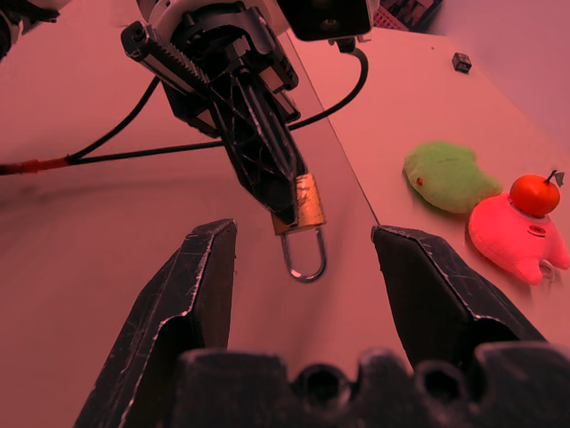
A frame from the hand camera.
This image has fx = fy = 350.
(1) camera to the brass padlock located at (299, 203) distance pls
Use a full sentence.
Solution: Judging by eye, the brass padlock located at (299, 203) is 14.6 cm from the camera.
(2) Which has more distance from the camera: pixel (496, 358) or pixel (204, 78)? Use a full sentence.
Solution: As for pixel (204, 78) and pixel (496, 358), the farther away is pixel (204, 78).
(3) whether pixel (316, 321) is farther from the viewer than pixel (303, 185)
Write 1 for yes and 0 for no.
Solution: 1
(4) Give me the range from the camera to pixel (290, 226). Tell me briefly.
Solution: Pixel (290, 226) lies at roughly 14.7 cm from the camera.
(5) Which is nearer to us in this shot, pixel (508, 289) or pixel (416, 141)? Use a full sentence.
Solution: Between pixel (508, 289) and pixel (416, 141), the one more in the foreground is pixel (508, 289).
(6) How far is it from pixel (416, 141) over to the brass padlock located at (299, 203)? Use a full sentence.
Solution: distance from pixel (416, 141) to the brass padlock located at (299, 203) is roughly 38.7 cm
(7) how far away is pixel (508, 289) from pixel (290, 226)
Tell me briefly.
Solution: The distance separating pixel (290, 226) and pixel (508, 289) is roughly 30.0 cm.
